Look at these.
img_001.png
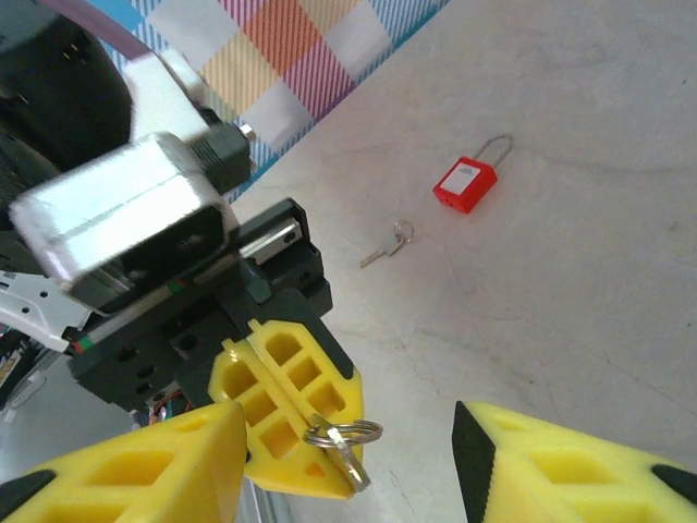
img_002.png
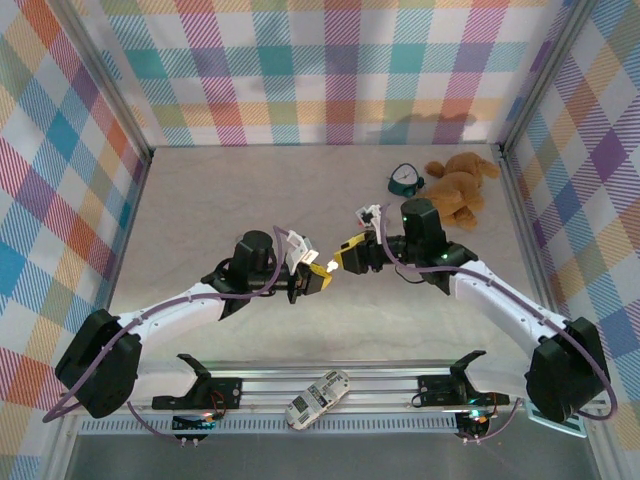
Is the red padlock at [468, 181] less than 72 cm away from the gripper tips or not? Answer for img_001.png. Yes
